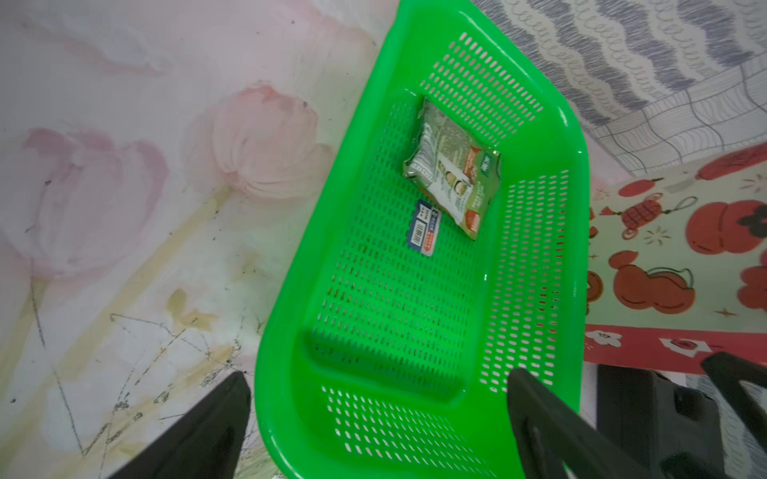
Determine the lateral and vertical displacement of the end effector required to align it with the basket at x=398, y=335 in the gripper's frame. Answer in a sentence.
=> It's 0.8 inches right and 4.7 inches down in the gripper's frame.
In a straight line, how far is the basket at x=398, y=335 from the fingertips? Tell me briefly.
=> Close to 7.1 inches.
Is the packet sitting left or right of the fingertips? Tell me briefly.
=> Should be right.
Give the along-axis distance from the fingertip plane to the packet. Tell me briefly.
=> 10.3 inches more.
